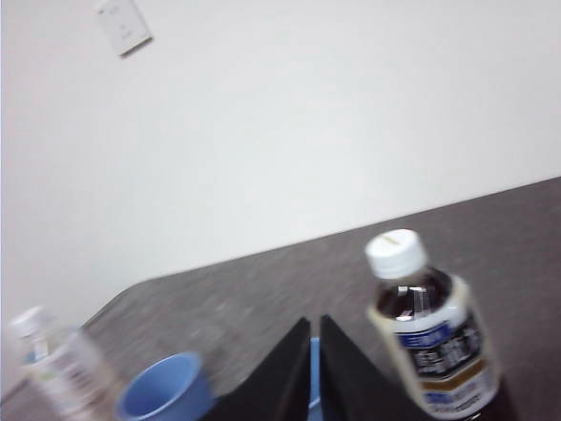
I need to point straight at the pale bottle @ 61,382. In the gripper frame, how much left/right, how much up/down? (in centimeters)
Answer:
left: 24.9 / down: 22.5
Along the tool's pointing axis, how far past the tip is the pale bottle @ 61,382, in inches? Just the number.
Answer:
9.4
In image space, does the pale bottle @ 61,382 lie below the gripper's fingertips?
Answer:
yes
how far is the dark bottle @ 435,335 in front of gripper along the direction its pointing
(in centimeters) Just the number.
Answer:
9.6
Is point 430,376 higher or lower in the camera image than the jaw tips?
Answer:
lower
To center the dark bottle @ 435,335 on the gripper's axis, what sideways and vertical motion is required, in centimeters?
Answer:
right: 6.7 / down: 6.9
